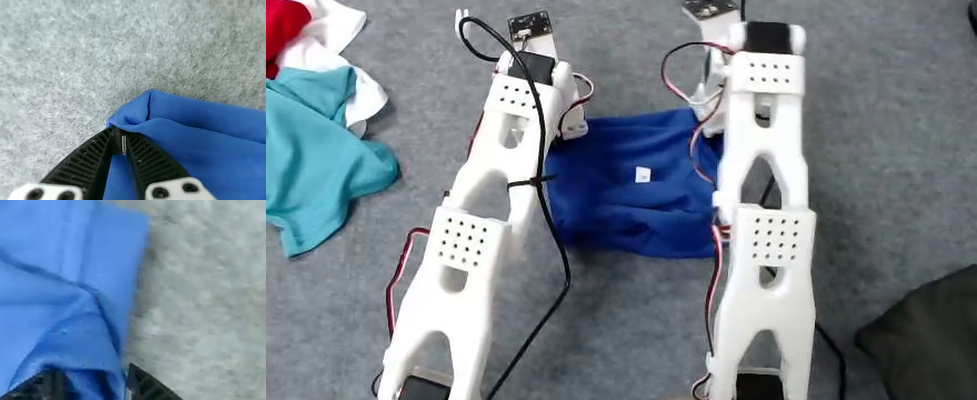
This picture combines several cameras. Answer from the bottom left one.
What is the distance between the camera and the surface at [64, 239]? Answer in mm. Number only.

128

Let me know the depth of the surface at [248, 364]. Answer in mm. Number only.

159

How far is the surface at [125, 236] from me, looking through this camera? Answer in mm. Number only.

129

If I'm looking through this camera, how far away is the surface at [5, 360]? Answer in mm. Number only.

138

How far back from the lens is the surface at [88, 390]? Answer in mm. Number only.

124

